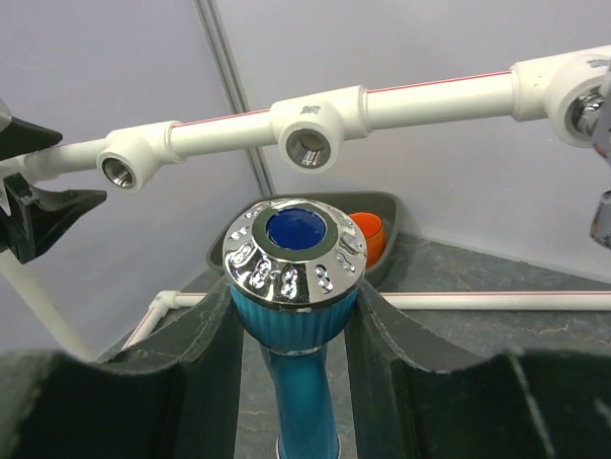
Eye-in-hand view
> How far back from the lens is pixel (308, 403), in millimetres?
It's 125 millimetres away.
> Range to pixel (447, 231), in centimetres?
Roughly 72.8 centimetres.
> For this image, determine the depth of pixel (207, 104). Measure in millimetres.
Around 836 millimetres.
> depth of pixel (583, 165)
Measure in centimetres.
54.0 centimetres from the camera.
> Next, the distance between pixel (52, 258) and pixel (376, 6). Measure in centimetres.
They're about 67.2 centimetres apart.
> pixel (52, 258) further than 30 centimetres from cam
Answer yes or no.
yes
